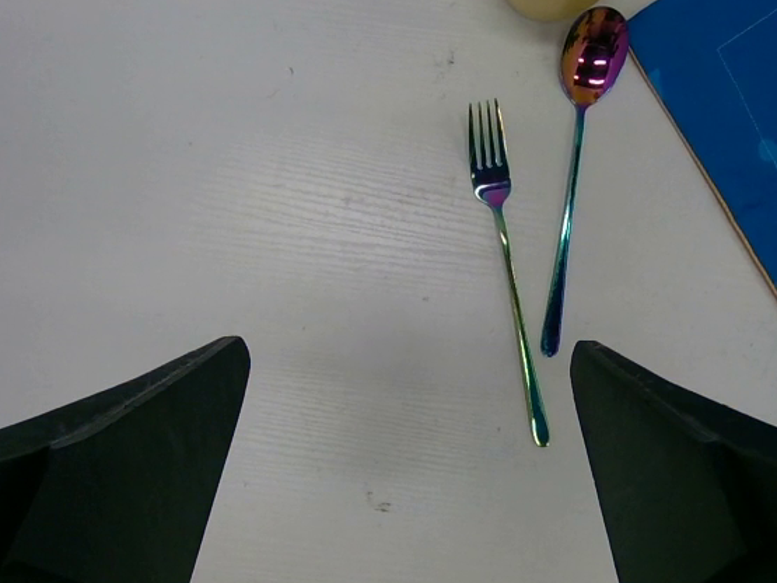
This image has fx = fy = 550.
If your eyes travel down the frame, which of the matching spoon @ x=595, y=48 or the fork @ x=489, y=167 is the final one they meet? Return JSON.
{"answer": "the fork"}
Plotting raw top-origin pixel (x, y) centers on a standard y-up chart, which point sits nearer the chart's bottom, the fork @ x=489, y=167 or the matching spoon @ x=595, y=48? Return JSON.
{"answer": "the matching spoon"}
